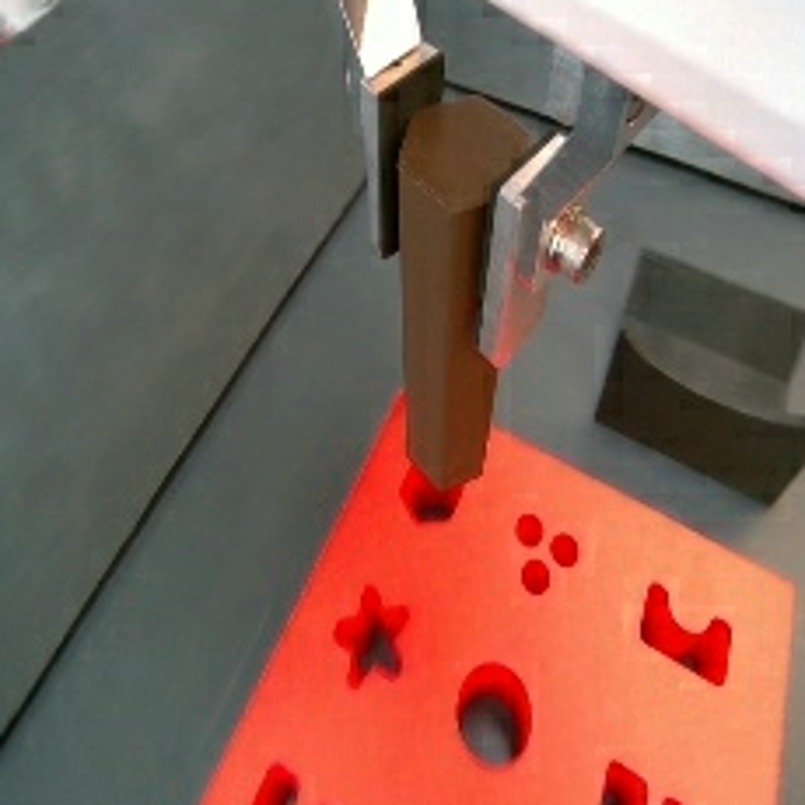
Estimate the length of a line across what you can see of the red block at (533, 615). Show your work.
Physical size ~ 25.2 cm
Edges: (295, 615), (789, 615)
Size in the image = 789 - 295 = 494 px
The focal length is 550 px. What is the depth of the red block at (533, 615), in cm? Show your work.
Distance = focal length * physical size / size in the image = 550 * 25.2 / 494 = 28.1 cm
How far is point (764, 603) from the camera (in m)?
0.278
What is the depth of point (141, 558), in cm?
35.6
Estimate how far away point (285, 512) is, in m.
0.366
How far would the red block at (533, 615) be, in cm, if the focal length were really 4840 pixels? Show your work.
Distance = focal length * physical size / size in the image = 4840 * 25.2 / 494 = 246.9 cm
